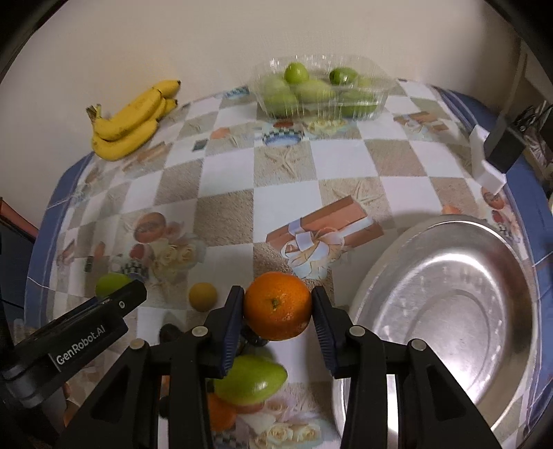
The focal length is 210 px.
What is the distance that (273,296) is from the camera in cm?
10.5

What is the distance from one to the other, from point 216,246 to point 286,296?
0.114m

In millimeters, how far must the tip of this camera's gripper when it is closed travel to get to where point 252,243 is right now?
75

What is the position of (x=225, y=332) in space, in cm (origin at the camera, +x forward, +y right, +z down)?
(7.7, -2.0, 3.8)

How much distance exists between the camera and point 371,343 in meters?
0.066

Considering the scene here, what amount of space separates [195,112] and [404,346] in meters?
0.420

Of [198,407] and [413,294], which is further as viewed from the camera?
[413,294]

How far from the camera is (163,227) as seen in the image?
0.219 meters

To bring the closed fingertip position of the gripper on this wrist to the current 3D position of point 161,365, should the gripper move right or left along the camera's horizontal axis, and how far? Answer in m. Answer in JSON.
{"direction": "left", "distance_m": 0.044}

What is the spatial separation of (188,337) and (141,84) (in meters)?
0.471

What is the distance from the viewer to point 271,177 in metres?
0.220

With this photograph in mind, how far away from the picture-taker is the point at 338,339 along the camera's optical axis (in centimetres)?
7.3

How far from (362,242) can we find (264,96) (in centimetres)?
21.7

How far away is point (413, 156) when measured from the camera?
0.204 m

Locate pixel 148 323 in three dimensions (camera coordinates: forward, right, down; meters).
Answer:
(0.178, -0.131, 0.089)

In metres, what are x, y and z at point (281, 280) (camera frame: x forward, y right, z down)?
(0.112, 0.003, 0.023)

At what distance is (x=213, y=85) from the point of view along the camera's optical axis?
0.319 meters

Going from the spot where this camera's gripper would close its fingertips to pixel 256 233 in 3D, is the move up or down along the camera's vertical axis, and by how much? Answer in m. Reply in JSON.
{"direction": "up", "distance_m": 0.040}

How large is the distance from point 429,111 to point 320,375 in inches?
15.78

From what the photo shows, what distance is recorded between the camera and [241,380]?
0.118m

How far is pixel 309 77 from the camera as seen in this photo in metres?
0.265

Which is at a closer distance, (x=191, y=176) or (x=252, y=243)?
(x=252, y=243)

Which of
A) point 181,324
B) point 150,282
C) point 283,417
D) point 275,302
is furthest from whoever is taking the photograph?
point 150,282

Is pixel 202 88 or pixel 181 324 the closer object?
pixel 181 324

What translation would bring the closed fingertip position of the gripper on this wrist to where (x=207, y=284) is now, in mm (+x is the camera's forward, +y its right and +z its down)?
(41, -59, 3)

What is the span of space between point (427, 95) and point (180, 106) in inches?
19.24

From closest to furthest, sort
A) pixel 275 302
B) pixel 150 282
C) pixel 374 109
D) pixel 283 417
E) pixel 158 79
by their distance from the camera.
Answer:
pixel 275 302 < pixel 283 417 < pixel 150 282 < pixel 374 109 < pixel 158 79
